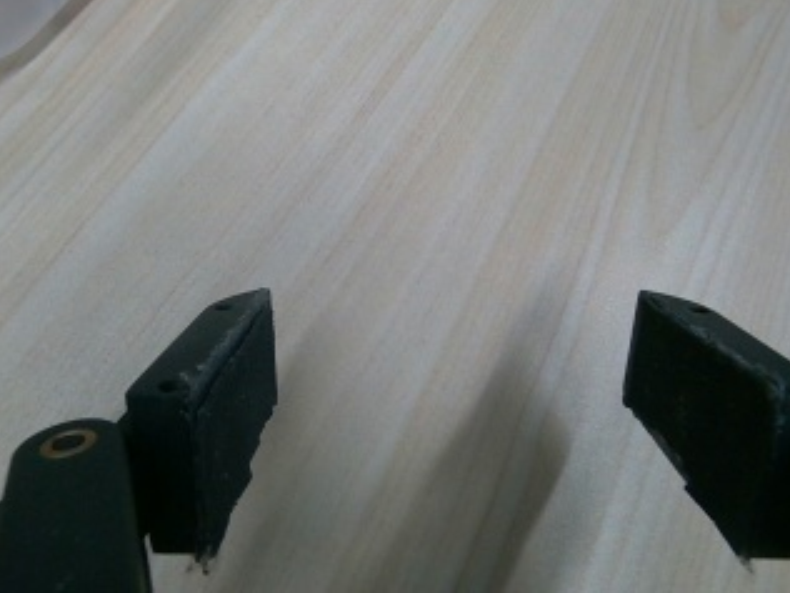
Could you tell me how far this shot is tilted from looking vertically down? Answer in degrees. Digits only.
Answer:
20
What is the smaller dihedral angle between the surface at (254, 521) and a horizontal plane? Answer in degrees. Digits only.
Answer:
0
